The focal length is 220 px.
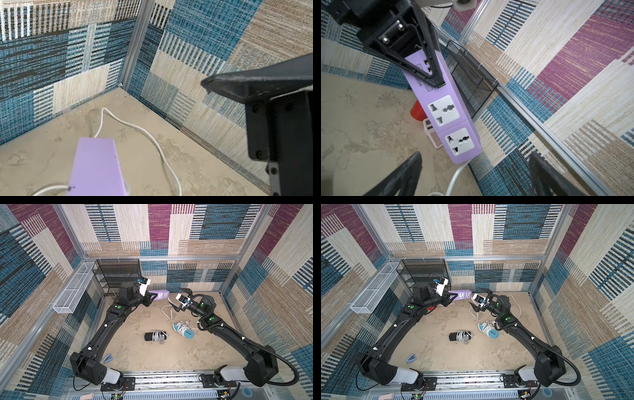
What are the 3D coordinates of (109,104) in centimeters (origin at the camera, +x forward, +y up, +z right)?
(76.7, -2.0, -17.2)

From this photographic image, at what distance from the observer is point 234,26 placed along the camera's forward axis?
68.9 centimetres

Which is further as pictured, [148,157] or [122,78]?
[122,78]

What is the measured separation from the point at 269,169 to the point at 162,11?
63.5cm

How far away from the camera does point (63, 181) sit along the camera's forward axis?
1.545ft

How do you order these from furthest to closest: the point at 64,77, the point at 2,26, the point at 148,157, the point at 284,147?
1. the point at 148,157
2. the point at 64,77
3. the point at 2,26
4. the point at 284,147

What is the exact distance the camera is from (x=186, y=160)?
69.7cm

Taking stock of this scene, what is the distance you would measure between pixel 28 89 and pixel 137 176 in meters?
0.36

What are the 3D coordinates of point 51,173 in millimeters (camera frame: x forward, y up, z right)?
(473, -171, -251)

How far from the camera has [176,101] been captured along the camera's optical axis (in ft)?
2.76

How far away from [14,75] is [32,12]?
0.14 meters

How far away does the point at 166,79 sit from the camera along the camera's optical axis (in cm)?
83.5

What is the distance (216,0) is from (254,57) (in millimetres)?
177

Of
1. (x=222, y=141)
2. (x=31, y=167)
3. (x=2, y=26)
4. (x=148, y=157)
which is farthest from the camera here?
(x=222, y=141)

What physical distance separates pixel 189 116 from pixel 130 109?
20.8cm

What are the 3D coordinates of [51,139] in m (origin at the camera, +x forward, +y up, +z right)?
(0.550, -0.105, -0.288)

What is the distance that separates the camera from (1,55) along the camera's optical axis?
1.292 ft

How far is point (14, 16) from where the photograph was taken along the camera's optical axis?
386 millimetres

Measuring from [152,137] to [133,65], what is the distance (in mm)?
302

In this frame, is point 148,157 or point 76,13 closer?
point 76,13

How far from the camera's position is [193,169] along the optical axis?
0.68 metres

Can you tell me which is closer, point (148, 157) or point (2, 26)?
point (2, 26)

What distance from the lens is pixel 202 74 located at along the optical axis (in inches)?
30.28
